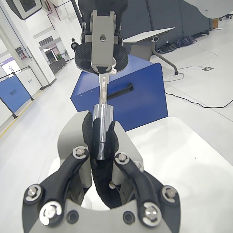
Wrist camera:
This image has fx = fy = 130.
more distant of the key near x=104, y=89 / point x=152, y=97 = point x=152, y=97
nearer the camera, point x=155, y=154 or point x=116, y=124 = point x=116, y=124
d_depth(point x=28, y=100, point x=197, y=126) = 332.5 cm
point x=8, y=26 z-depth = 445.3 cm
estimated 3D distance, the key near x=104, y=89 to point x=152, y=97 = 52.4 cm
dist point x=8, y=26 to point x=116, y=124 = 680.8 cm
